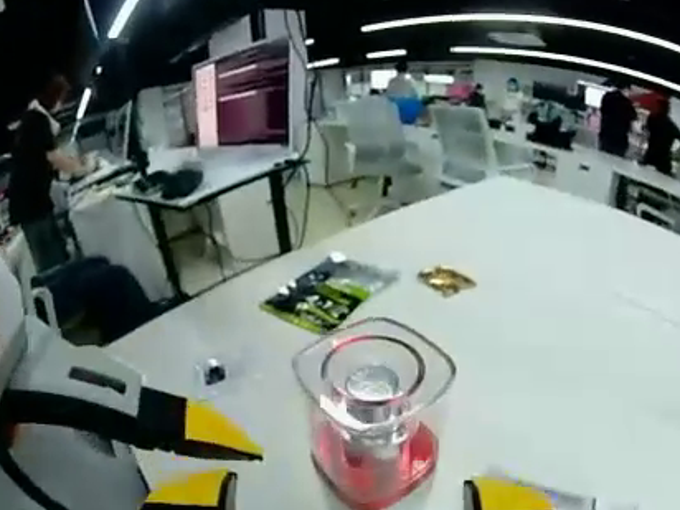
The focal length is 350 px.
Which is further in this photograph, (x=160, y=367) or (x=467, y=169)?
(x=467, y=169)

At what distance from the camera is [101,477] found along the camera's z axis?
17.2cm

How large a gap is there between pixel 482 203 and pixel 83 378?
0.800 metres

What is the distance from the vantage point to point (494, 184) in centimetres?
94.7

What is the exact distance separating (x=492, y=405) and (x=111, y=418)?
0.904ft

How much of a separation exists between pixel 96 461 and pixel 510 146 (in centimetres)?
262.6

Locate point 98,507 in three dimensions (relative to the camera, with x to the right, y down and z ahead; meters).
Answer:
(-0.160, 0.153, 0.140)

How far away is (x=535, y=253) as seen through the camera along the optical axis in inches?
20.49

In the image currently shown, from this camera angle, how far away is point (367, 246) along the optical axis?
0.557 metres

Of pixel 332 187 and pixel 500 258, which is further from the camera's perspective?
pixel 332 187

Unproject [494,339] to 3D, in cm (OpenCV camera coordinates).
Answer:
(16.3, 8.3, 33.4)

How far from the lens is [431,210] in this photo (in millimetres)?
714

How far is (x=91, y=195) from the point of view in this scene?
4.235ft

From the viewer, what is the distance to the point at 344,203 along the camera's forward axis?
3.111 metres

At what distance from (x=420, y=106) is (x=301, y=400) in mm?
2932

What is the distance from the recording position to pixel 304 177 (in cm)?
380.8

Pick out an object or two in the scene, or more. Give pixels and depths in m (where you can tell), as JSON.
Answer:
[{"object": "monitor", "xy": [241, 91], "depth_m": 0.647}, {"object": "pump bottle", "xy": [373, 431]}]

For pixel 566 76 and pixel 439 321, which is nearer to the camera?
pixel 439 321
